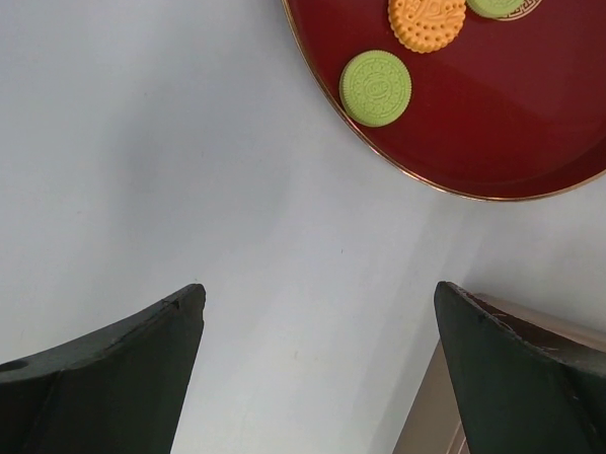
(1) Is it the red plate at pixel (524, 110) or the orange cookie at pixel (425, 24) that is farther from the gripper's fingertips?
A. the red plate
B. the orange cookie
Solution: A
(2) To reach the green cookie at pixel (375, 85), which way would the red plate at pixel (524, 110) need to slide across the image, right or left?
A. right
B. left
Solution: B
